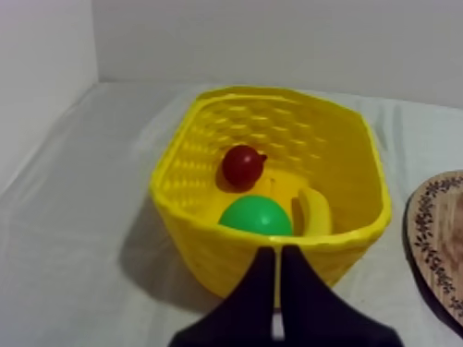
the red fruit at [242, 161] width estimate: 1.8 inches.
